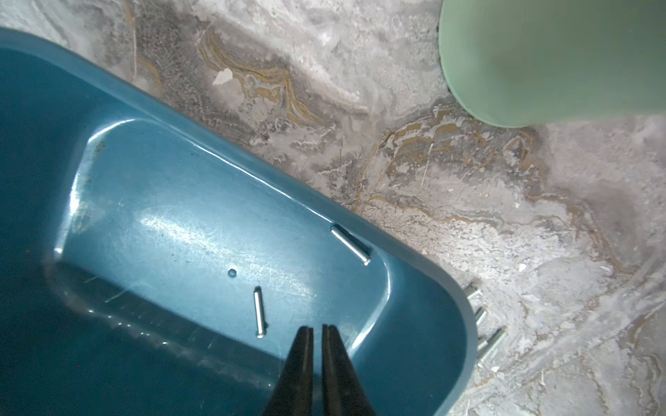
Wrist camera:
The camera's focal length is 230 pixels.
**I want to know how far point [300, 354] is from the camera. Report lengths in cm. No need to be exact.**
6cm

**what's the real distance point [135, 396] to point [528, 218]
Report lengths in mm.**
274mm

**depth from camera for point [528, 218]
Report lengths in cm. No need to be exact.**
17cm

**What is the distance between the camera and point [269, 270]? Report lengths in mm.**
157mm

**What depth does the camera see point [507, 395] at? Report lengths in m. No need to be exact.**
0.20m

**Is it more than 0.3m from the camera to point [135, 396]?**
no

